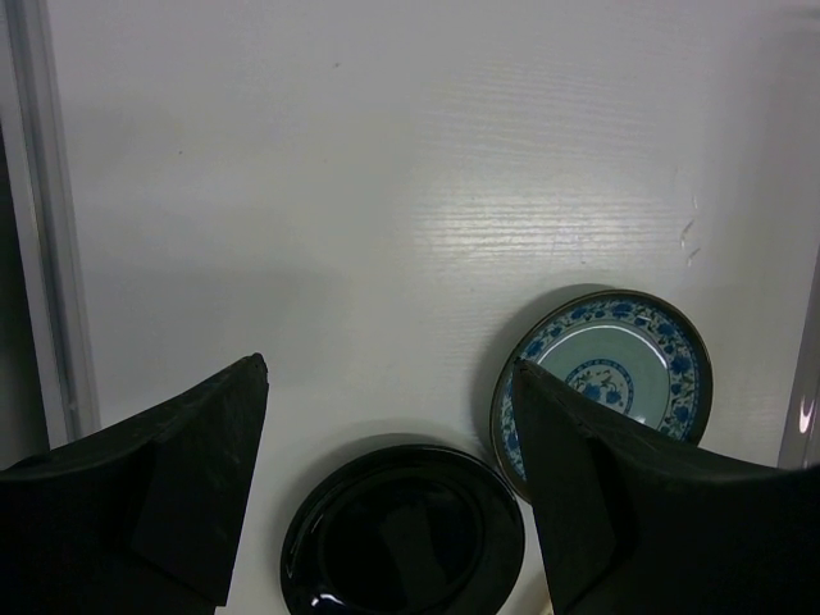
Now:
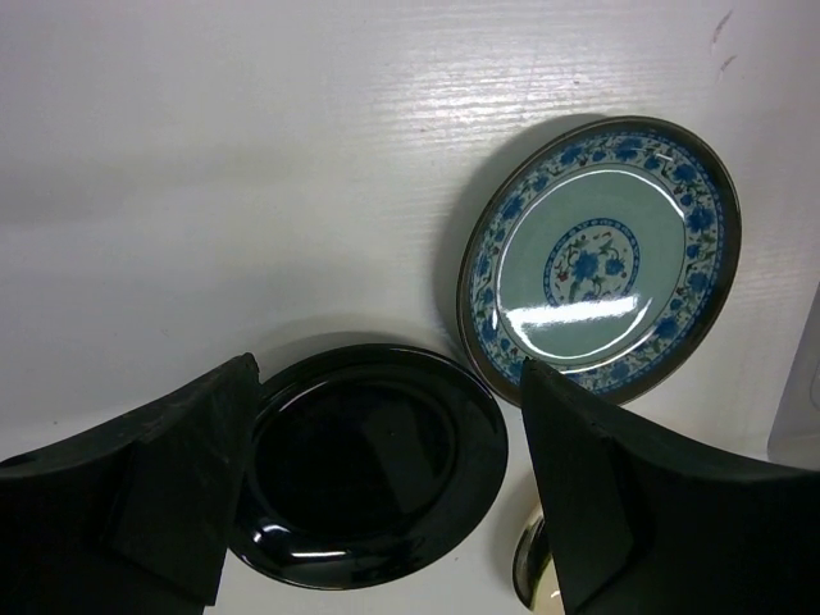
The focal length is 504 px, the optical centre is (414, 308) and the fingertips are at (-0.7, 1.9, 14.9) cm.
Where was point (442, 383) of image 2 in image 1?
[472, 480]
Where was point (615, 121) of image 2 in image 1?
[611, 292]
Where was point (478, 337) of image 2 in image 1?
[504, 446]
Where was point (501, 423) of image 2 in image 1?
[520, 520]
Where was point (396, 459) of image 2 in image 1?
[433, 545]
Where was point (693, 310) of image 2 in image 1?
[679, 437]
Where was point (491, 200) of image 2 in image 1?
[519, 343]
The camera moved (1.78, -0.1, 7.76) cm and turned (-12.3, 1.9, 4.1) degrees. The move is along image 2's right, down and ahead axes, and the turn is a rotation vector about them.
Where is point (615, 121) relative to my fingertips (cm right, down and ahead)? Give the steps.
In image 1: (611, 292)
Lens distortion: small
Without the rotation = (611, 292) rotated by (12.3, -1.9, -4.1) degrees = (593, 168)
Parallax in y = 168 - 121 = 47 px
Pixels from centre = 168 - 308 = -140 px
Depth = (focal length · move down - pixels from centre · move ahead) / parallax = (504 · (-0.1) - (-140) · 7.76) / 47 = (-50.4 - (-1086.4)) / 47 = 1036 / 47 = 22.0 cm
Right of the camera = (x - centre x) · depth / focal length = (615 - 414) · 22.0 / 504 = 8.8 cm
Down from the camera = (y - centre y) · depth / focal length = (121 - 308) · 22.0 / 504 = -8.2 cm
From the fingertips = (right, down, depth) - fingertips = (8.8, -8.2, 22.0) - (-0.7, 1.9, 14.9) = (9.5, -10.1, 7.1) cm
Would closing now pinch that exact spot? no
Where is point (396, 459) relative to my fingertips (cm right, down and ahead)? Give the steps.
In image 1: (433, 545)
Lens distortion: small
Without the rotation = (433, 545) rotated by (12.3, -1.9, -4.1) degrees = (427, 422)
Parallax in y = 422 - 459 = -37 px
Pixels from centre = 422 - 308 = 114 px
Depth = (focal length · move down - pixels from centre · move ahead) / parallax = (504 · (-0.1) - 114 · 7.76) / (-37) = (-50.4 - 884.64) / (-37) = -935.04 / (-37) = 25.3 cm
Right of the camera = (x - centre x) · depth / focal length = (396 - 414) · 25.3 / 504 = -0.9 cm
Down from the camera = (y - centre y) · depth / focal length = (459 - 308) · 25.3 / 504 = 7.6 cm
From the fingertips = (right, down, depth) - fingertips = (-0.9, 7.6, 25.3) - (-0.7, 1.9, 14.9) = (-0.2, 5.7, 10.4) cm
Would closing now pinch that exact spot? no
